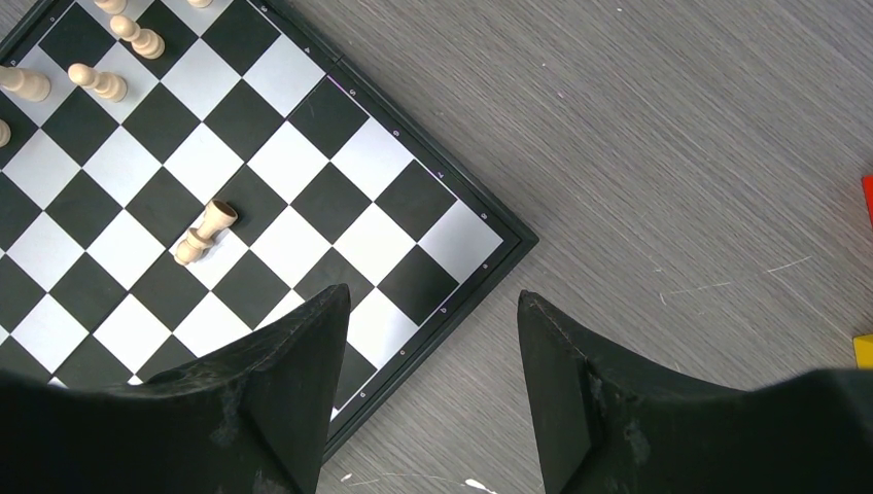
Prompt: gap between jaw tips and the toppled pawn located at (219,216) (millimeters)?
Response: Roughly 162 mm

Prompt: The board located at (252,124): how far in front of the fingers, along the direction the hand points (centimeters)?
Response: Roughly 14 cm

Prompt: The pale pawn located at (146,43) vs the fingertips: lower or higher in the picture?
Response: Higher

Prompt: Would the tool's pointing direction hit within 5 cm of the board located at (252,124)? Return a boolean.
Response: False

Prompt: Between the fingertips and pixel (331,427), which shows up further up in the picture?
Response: The fingertips

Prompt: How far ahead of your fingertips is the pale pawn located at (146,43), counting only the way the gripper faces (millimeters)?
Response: Roughly 171 mm

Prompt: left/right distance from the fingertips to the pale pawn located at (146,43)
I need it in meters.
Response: 0.17 m left

